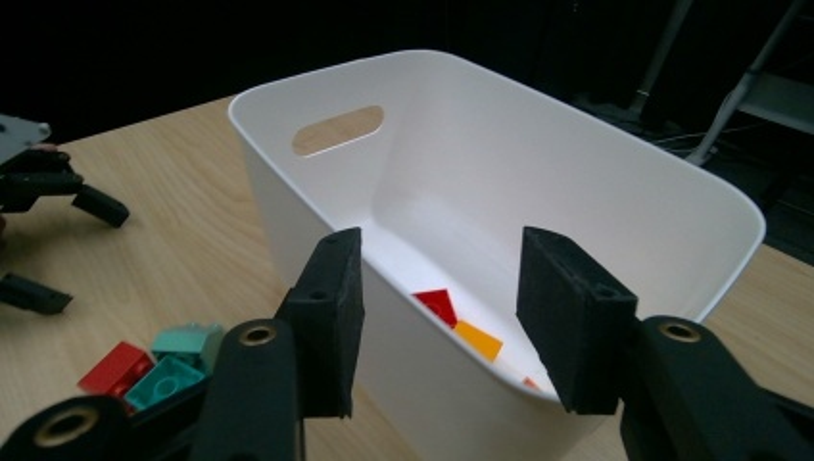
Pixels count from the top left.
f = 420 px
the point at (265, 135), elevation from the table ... 0.117 m
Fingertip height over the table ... 0.186 m
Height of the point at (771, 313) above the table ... 0.000 m
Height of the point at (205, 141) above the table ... 0.000 m
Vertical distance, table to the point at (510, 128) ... 0.118 m
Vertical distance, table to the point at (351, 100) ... 0.122 m
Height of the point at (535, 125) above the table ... 0.129 m
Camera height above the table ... 0.266 m
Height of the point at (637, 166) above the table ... 0.136 m
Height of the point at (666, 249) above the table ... 0.101 m
